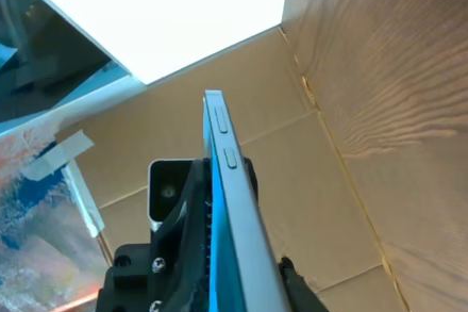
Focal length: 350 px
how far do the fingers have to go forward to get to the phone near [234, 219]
0.3 inches.
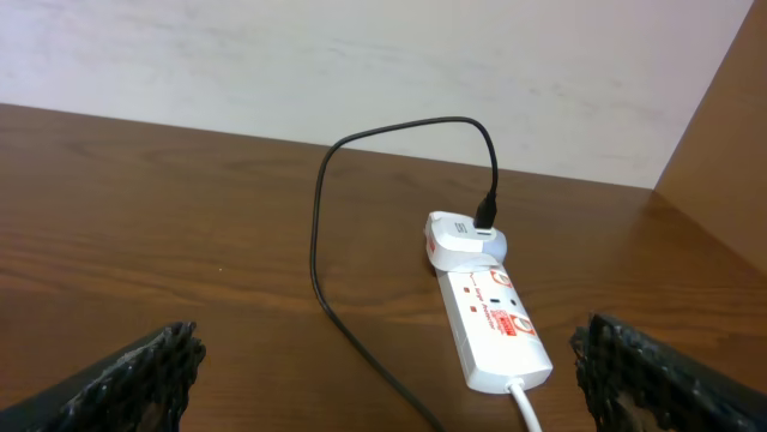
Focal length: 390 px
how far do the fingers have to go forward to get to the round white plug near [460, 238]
9.0 inches.
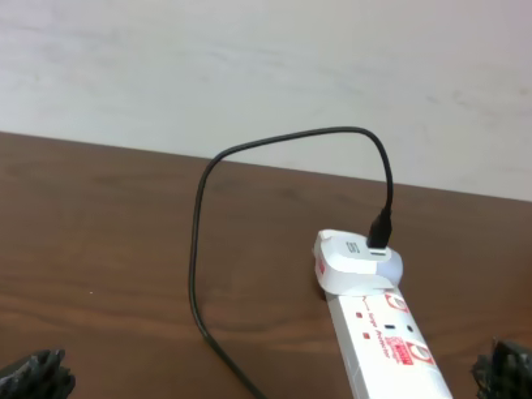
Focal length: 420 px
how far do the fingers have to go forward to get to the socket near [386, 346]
6.6 inches.
